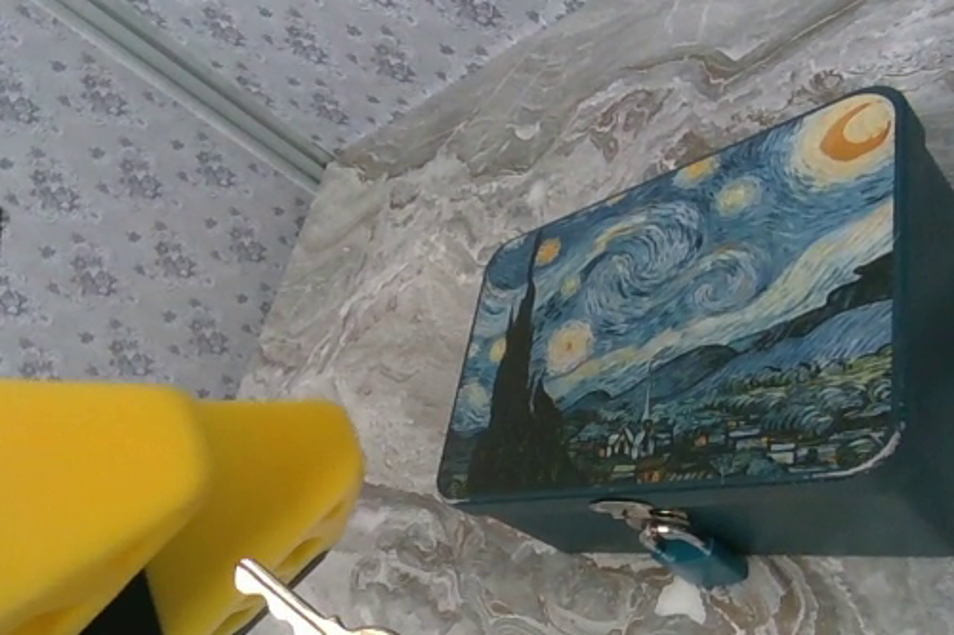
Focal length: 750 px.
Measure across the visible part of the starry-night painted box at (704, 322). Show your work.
Physical span ≈ 15.2 cm
Opposite edges: (685, 166), (737, 580)
Apparent span = √((737 - 685)² + (580 - 166)²) = 417 px
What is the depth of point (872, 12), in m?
0.33
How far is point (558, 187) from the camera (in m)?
0.47
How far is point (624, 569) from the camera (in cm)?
31.5
